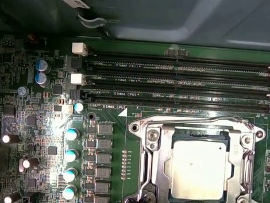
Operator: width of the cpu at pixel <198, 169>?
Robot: around 41 mm
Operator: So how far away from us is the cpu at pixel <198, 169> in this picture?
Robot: around 165 mm
